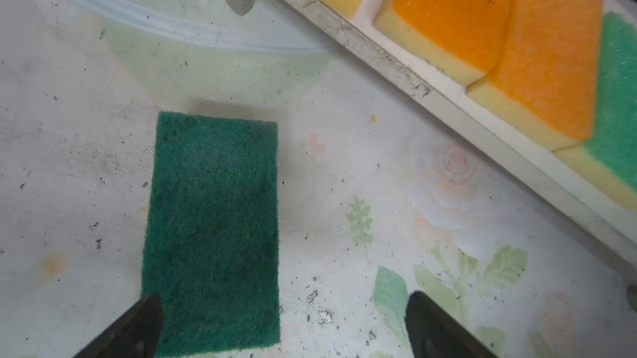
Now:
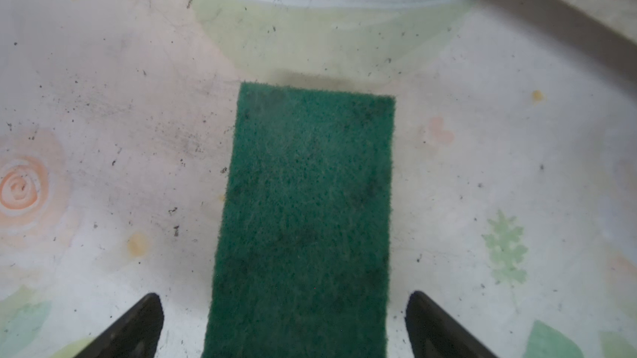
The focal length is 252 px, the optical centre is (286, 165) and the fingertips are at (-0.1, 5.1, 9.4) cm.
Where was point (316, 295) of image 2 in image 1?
[227, 268]
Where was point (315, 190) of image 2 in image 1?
[223, 192]
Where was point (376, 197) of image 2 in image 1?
[267, 193]
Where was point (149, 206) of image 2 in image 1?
[67, 225]
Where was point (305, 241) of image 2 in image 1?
[217, 230]
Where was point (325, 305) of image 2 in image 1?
[234, 274]
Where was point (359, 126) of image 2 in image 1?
[253, 143]
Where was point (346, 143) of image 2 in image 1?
[244, 156]
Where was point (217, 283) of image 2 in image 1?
[146, 273]
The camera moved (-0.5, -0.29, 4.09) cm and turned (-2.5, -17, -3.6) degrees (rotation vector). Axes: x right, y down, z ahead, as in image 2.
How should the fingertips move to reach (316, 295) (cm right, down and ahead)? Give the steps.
Match in image 1: (227, 268)
Lens distortion: small
Corrected for the turn = (227, 268) rotated by (2.5, 17, 3.6) degrees = (297, 251)
Parallax in y = 251 - 295 = -44 px
Pixels from centre = 251 - 165 = 86 px
Depth = (focal length × move down - pixels from centre × move ahead) / parallax = (252 × (-0.29) - 86 × 4.09) / (-44) = (-73.08 - 351.74) / (-44) = -424.82 / (-44) = 9.7 cm
Right of the camera ≈ 1.2 cm
Down from the camera ≈ 4.7 cm
Offset = (right, down, depth) - fingertips = (1.2, 4.7, 9.7) - (-0.1, 5.1, 9.4) = (1.3, -0.4, 0.3) cm
Is that point where the fingertips would close? yes
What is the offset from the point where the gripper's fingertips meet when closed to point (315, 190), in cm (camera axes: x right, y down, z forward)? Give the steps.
Match in image 1: (223, 192)
Lens distortion: small
Corrected for the turn = (223, 192) rotated by (2.5, 17, 3.6) degrees = (298, 179)
Parallax in x = 298 - 315 = -17 px
Pixels from centre = 298 - 286 = 12 px
Depth = (focal length × move right - pixels from centre × move ahead) / parallax = (252 × (-0.5) - 12 × 4.09) / (-17) = (-126 - 49.08) / (-17) = -175.08 / (-17) = 10.3 cm
Right of the camera = (x - centre x) × depth / focal length = (315 - 286) × 10.3 / 252 = 1.2 cm
Down from the camera = (y - centre y) × depth / focal length = (190 - 165) × 10.3 / 252 = 1.0 cm
Offset = (right, down, depth) - fingertips = (1.2, 1.0, 10.3) - (-0.1, 5.1, 9.4) = (1.3, -4.1, 0.9) cm
Is that point where the fingertips would close? no
